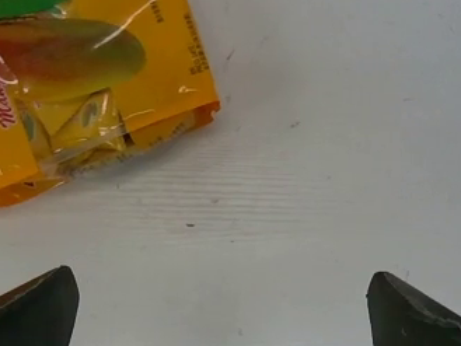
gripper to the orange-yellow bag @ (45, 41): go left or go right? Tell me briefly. Left, as far as I can tell.
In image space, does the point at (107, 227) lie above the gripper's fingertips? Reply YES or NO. YES.
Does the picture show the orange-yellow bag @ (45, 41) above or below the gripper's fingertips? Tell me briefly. The orange-yellow bag @ (45, 41) appears above the gripper's fingertips in the picture.
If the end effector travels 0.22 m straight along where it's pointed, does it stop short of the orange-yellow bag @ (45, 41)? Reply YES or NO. NO
